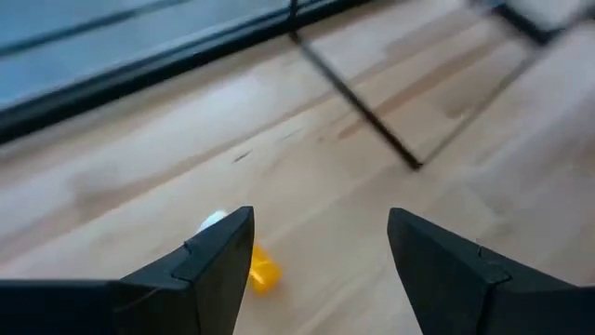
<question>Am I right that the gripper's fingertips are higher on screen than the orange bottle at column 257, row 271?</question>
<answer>Yes.</answer>
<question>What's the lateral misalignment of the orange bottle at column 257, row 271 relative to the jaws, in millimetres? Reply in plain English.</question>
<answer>Looks like 39 mm left.</answer>
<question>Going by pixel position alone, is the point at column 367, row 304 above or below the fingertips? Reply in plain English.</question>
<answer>The point at column 367, row 304 appears below the fingertips in the 2D image.</answer>
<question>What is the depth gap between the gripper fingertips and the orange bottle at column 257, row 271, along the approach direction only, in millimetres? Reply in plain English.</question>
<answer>About 73 mm along the axis.</answer>
